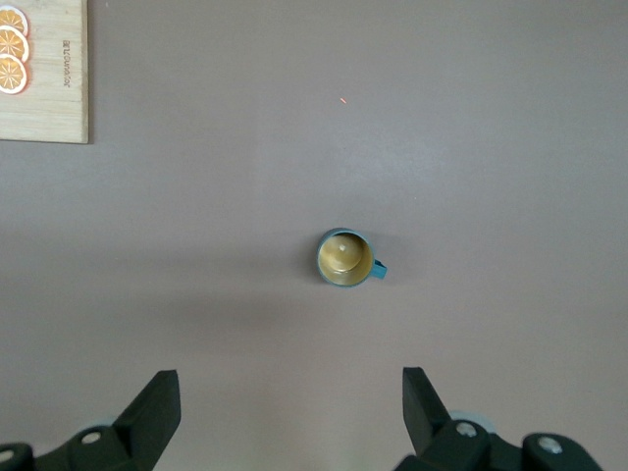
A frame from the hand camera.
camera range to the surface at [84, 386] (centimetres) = 66
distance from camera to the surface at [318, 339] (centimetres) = 65
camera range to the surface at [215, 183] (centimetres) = 62
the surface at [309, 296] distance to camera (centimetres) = 64
